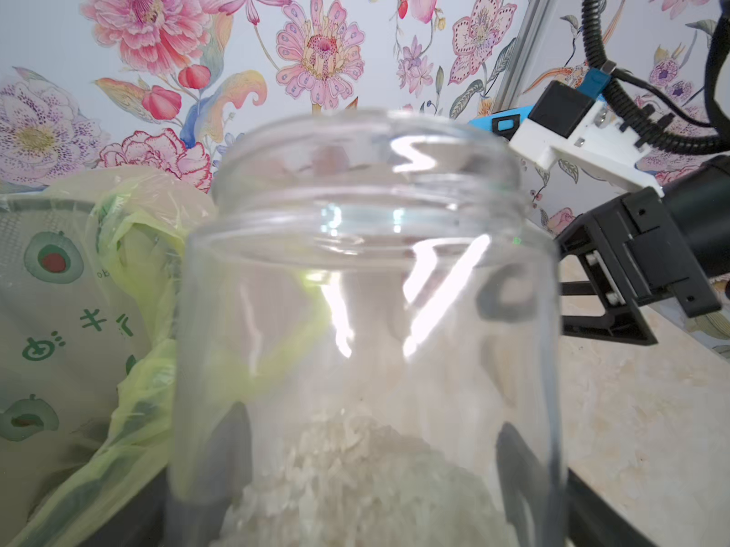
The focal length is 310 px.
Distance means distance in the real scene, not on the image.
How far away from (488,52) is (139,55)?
633 millimetres

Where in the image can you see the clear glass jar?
(369, 284)

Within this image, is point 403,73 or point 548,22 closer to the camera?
point 403,73

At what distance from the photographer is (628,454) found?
402 mm

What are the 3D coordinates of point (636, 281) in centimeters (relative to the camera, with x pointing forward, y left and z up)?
(15.9, -14.2, -0.4)

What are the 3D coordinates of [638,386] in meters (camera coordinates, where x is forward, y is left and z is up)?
(0.466, -0.417, -0.161)

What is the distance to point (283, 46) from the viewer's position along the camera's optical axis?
1.416ft

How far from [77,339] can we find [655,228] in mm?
417

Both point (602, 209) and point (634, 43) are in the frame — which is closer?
point (602, 209)

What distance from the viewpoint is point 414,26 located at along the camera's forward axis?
51.7 centimetres

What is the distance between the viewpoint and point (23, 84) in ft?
1.063

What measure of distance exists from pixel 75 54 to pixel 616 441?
0.786 m

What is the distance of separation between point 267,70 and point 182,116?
0.132 metres

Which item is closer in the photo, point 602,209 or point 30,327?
point 602,209

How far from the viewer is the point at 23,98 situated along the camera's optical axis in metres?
0.330

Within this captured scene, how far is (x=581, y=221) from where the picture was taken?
0.581 ft

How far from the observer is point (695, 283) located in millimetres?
149

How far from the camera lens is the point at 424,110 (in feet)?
2.116
